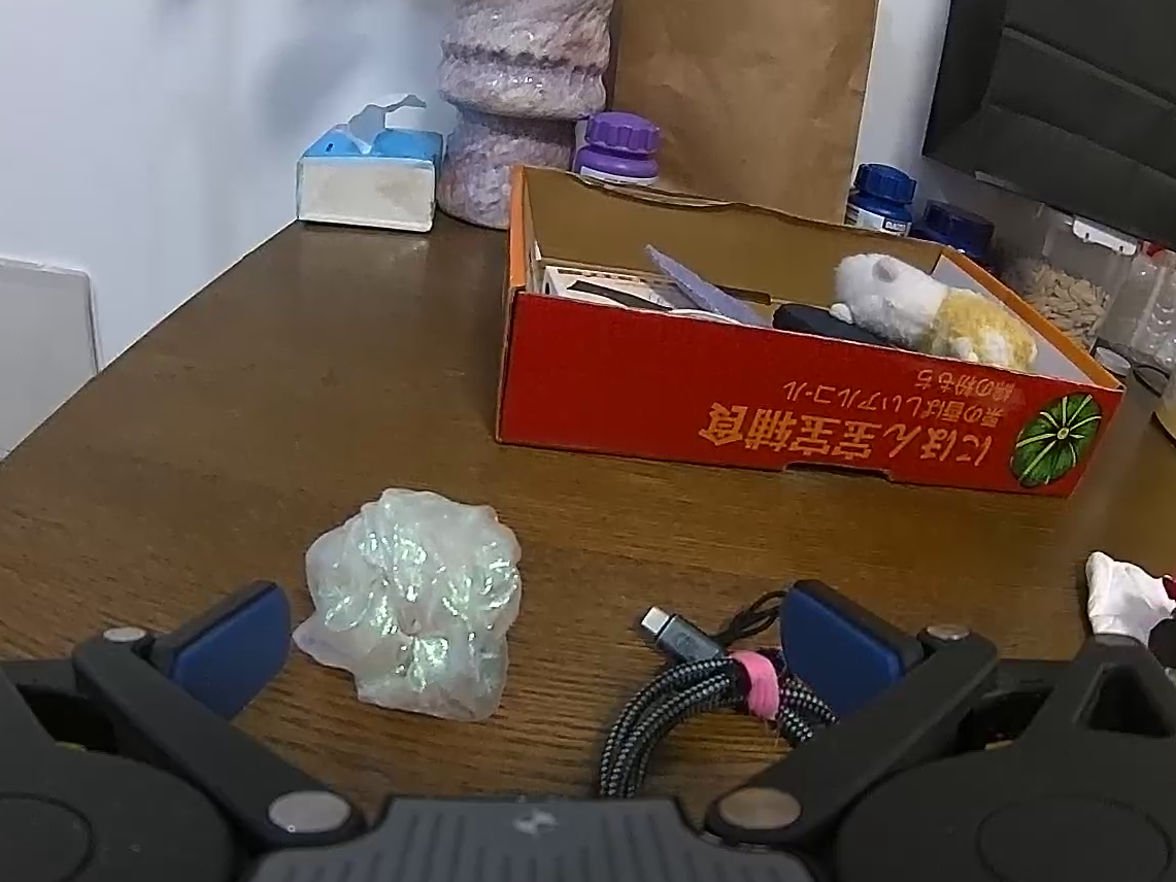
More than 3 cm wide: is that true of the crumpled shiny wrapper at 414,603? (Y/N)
Y
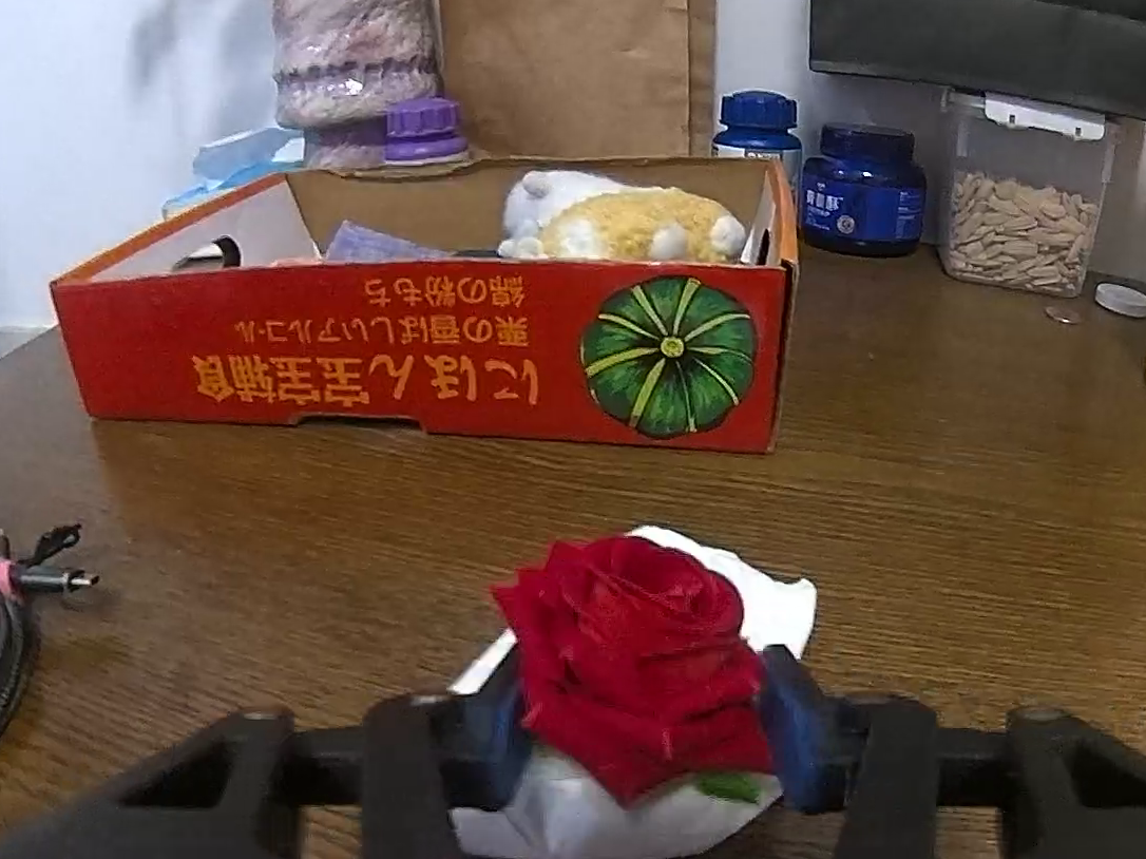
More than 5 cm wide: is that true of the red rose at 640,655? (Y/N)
N
